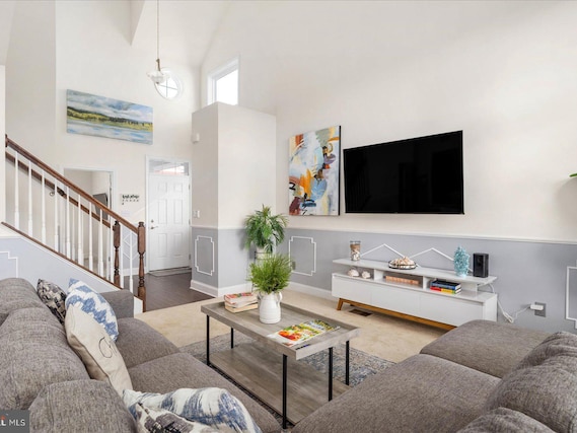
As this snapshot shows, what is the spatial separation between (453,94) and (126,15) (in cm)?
591

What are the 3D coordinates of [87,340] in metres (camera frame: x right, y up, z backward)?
(-0.75, -0.46, -1.21)

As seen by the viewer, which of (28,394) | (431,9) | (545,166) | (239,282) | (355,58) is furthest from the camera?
(239,282)

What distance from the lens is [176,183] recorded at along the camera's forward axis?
6.73 meters

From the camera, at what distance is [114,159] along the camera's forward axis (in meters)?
5.93

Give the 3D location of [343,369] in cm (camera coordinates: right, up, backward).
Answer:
(41, -116, -250)

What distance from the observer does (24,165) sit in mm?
3458

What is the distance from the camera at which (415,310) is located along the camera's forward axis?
3304 millimetres

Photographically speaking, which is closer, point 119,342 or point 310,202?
point 119,342

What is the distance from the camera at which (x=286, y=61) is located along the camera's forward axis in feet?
16.3

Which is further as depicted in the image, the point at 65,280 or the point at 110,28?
the point at 110,28

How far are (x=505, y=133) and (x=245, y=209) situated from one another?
3.30 metres

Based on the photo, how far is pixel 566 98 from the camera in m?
2.73

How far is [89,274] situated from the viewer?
11.2ft

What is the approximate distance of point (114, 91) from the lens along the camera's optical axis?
19.4 feet

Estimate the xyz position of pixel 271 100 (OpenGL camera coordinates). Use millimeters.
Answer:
(-279, 1852, -5278)

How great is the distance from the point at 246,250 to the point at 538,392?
4344 millimetres

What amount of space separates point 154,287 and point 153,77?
321 centimetres

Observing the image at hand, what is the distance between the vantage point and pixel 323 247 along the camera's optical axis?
4570 mm

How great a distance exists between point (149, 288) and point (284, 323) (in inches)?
140

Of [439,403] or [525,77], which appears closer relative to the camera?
[439,403]

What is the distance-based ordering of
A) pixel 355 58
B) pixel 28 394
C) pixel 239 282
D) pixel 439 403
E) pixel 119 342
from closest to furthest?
pixel 28 394 → pixel 439 403 → pixel 119 342 → pixel 355 58 → pixel 239 282

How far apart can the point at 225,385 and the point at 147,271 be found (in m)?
5.42
